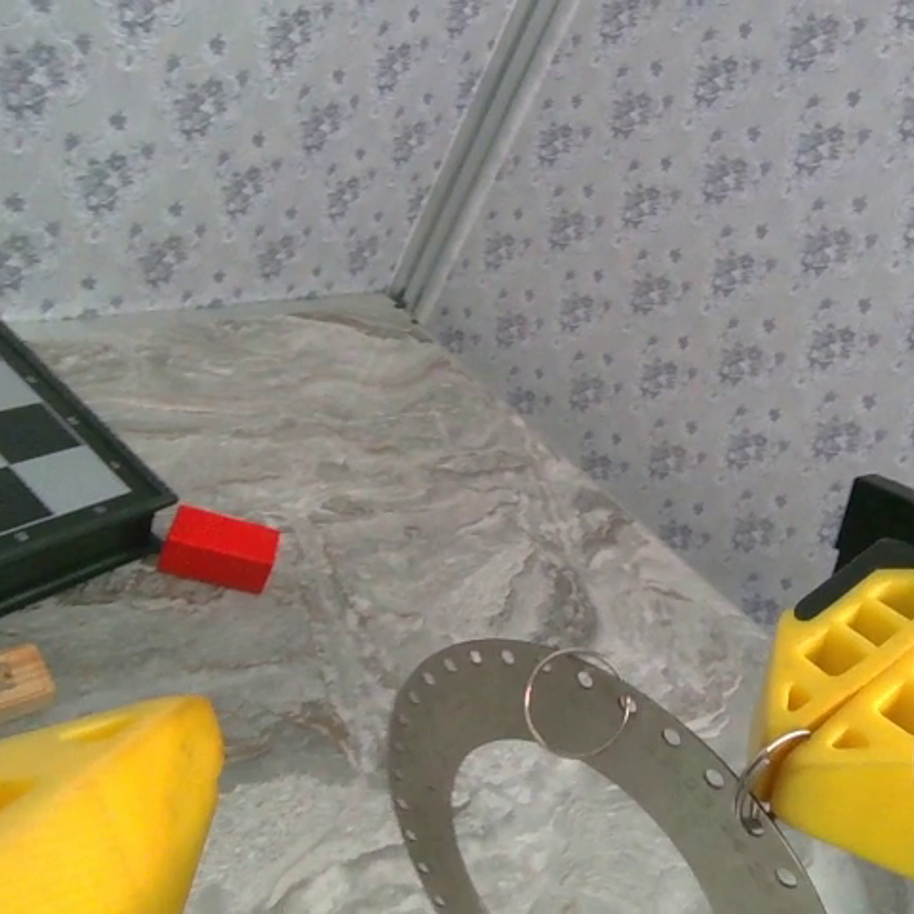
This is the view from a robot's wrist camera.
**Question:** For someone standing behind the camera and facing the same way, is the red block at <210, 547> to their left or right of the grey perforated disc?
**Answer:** left

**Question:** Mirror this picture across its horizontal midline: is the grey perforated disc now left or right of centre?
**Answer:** right

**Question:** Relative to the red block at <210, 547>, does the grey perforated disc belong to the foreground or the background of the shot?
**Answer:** the foreground

